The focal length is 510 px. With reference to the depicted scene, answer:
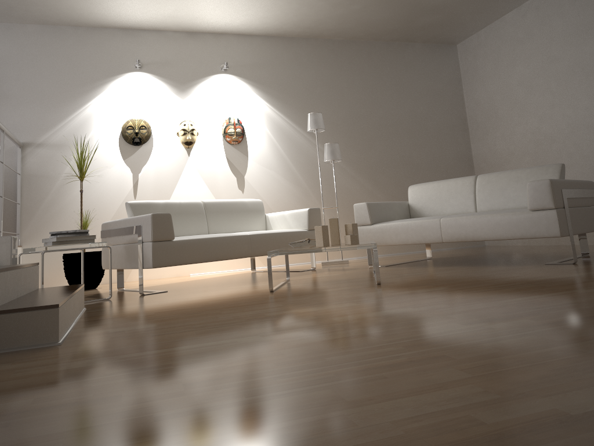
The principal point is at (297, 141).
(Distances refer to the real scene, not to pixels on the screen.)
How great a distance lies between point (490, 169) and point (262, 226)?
3.26 m

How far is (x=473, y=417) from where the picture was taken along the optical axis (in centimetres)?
90

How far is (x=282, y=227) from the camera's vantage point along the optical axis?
16.3 ft

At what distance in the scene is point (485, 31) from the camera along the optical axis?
6634 mm

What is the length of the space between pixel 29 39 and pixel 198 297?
12.5 feet

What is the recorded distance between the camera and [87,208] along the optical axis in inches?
209

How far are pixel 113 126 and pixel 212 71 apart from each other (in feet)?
4.25

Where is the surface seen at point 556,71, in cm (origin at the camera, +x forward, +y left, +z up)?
(556, -284, 77)

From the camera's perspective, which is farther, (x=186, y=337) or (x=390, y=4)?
(x=390, y=4)

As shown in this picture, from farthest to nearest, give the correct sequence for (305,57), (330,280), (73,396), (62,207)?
(305,57), (62,207), (330,280), (73,396)

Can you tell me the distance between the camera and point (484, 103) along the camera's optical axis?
6.68m

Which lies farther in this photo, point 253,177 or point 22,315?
point 253,177

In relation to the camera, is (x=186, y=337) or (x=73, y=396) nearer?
(x=73, y=396)

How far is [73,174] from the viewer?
5338 mm

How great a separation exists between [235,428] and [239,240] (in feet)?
10.7

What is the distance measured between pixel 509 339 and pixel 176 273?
451cm

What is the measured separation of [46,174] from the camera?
17.2 ft

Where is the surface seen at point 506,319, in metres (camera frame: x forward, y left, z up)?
(1.74, -0.72, -0.61)

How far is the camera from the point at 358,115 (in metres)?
6.51

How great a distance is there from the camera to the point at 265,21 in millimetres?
5921

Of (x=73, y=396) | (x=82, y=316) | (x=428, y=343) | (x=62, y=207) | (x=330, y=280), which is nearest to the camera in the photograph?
(x=73, y=396)

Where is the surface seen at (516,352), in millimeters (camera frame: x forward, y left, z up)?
(1306, -565, -542)

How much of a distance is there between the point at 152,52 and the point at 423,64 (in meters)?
3.58
